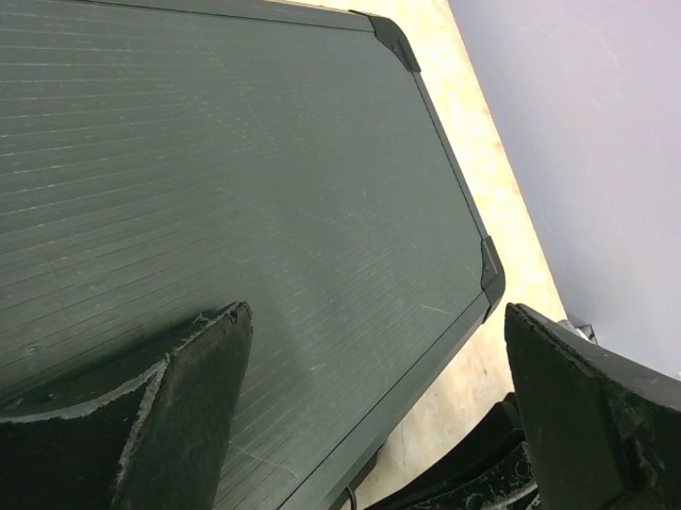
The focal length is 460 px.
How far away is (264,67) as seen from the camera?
19.0 cm

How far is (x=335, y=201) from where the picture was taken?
0.200 metres

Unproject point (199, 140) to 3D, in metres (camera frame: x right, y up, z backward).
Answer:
(-0.048, 0.039, -0.160)

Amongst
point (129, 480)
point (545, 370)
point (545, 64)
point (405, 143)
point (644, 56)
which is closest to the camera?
point (129, 480)

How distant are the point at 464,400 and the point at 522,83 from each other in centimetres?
52.9

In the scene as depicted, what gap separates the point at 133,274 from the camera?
13.3cm

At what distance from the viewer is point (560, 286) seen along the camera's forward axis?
742mm

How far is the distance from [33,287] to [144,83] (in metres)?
0.073

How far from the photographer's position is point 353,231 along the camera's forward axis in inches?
7.99

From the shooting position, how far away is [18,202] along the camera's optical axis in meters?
0.118

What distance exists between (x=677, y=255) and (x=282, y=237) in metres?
0.680

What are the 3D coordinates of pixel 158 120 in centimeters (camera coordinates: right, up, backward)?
(-5.8, 4.3, -15.2)

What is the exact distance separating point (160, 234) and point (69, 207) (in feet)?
0.080

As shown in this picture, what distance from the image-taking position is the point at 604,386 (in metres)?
0.080

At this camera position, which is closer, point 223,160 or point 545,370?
point 545,370

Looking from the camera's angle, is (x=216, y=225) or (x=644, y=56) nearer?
(x=216, y=225)

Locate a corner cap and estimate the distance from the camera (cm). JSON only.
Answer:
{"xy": [493, 274], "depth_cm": 28.2}

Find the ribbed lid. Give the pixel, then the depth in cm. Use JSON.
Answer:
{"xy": [183, 159], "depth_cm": 15.4}

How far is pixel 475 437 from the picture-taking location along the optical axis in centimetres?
26.1
